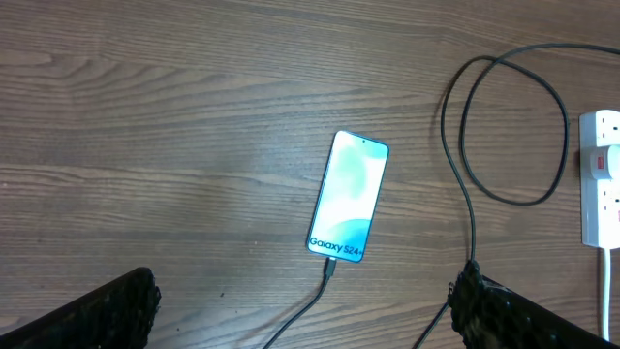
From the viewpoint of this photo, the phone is 39.8 centimeters away.
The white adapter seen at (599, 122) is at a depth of 46.6 centimeters.
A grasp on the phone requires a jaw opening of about 7.4 centimeters.
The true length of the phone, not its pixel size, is 15.8 centimeters.
